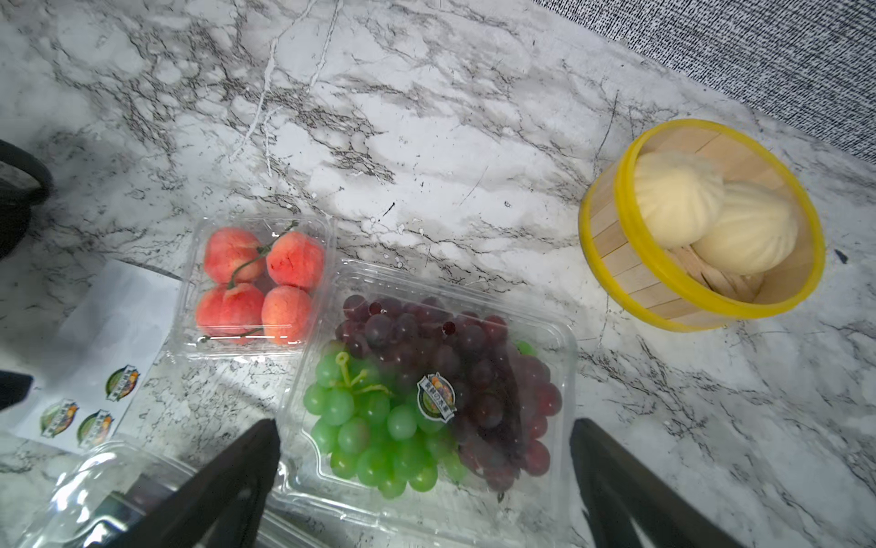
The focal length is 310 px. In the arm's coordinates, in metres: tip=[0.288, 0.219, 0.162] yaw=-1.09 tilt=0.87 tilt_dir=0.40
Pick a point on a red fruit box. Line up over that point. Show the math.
Red fruit box: at (260, 261)
Where the gripper would land: (412, 423)
Gap right in the picture ≈ -0.116 m
Gap up in the picture ≈ 0.101 m
Picture right, in the arm's axes = (cos(yaw), sin(yaw)) = (cos(-1.09), sin(-1.09)) = (0.462, -0.887)
Picture up, in the arm's axes = (-sin(yaw), cos(yaw)) = (0.887, 0.462)
Move = gap right × picture right + gap up × picture up = -0.116 × (0.462, -0.887) + 0.101 × (0.887, 0.462) = (0.036, 0.150) m
Target = tip + move = (0.288, 0.219) + (0.036, 0.150) = (0.324, 0.369) m
Distance to move = √(0.036² + 0.150²) = 0.154 m
Lined up already (within 0.02 m)? 0.154 ≥ 0.02, so no
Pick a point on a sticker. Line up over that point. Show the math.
Sticker: at (436, 396)
Where the gripper would land: (412, 423)
Gap right in the picture ≈ 0.013 m
Gap up in the picture ≈ 0.014 m
Picture right, in the arm's axes = (cos(yaw), sin(yaw)) = (cos(-1.09), sin(-1.09)) = (0.462, -0.887)
Picture up, in the arm's axes = (-sin(yaw), cos(yaw)) = (0.887, 0.462)
Move = gap right × picture right + gap up × picture up = 0.013 × (0.462, -0.887) + 0.014 × (0.887, 0.462) = (0.018, -0.005) m
Target = tip + move = (0.288, 0.219) + (0.018, -0.005) = (0.306, 0.214) m
Distance to move = √(0.018² + (-0.005)²) = 0.019 m
Lined up already (within 0.02 m)? 0.019 < 0.02, so yes
